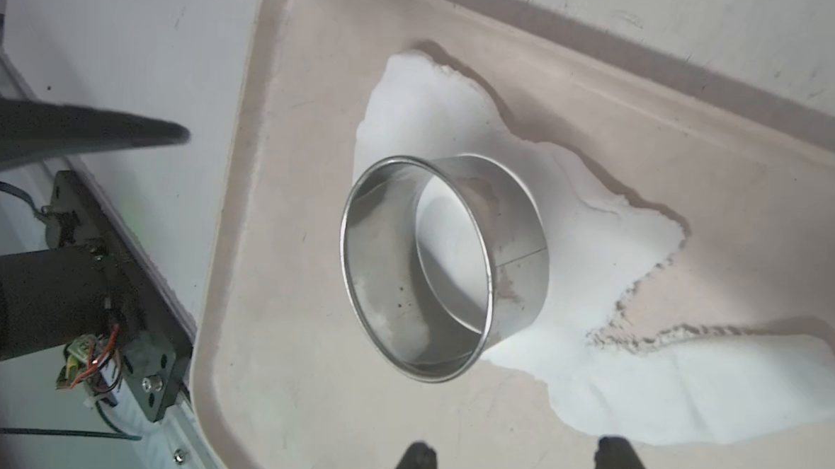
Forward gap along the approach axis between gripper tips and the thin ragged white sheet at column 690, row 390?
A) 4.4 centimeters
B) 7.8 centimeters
A
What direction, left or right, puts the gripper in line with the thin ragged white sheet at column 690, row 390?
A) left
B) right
B
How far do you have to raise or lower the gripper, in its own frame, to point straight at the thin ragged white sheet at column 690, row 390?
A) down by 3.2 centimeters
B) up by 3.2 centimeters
A
